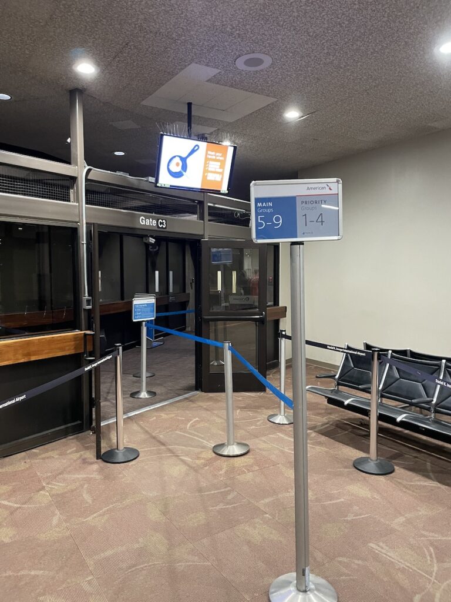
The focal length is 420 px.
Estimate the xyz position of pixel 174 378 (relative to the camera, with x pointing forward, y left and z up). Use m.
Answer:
(6.27, 0.77, -1.16)

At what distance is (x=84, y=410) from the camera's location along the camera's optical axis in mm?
4172

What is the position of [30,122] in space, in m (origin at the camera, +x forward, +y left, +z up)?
(4.98, 2.31, 2.12)

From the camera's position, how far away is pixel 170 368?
697 centimetres

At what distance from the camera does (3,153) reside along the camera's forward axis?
3473mm

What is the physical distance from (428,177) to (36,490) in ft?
18.2

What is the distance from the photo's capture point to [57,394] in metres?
4.05

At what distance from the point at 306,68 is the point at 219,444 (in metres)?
3.40

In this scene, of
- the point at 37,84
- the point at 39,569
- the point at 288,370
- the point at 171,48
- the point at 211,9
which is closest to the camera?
the point at 39,569

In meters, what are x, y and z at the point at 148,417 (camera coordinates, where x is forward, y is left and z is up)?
(4.61, 0.85, -1.28)

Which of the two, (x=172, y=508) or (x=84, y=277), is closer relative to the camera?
(x=172, y=508)

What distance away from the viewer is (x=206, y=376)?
5.52m

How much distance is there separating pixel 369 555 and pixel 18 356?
121 inches

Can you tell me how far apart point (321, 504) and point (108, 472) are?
5.43ft

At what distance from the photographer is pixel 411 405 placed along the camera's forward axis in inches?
146

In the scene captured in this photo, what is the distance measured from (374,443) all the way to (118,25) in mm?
3711

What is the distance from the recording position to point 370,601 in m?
2.04

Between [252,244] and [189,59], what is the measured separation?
254 centimetres

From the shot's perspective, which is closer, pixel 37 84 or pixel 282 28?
pixel 282 28

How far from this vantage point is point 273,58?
3434mm

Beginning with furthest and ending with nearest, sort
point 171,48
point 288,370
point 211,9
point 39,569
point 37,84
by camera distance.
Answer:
point 288,370
point 37,84
point 171,48
point 211,9
point 39,569

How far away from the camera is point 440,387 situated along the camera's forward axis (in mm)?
3611
